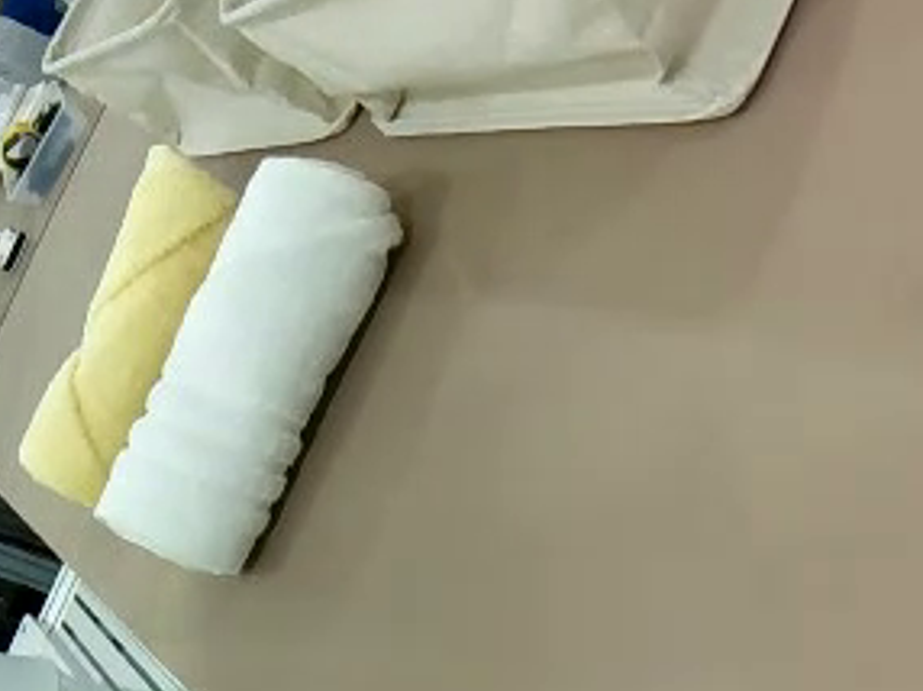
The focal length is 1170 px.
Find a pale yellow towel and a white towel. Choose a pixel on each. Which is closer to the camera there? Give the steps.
Pale yellow towel: pixel (117, 321), depth ≈ 70.3 cm
White towel: pixel (263, 366), depth ≈ 55.1 cm
Compare the depths: 55.1 < 70.3
Answer: white towel
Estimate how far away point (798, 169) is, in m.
0.38
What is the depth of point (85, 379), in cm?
70.3
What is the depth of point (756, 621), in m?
0.33
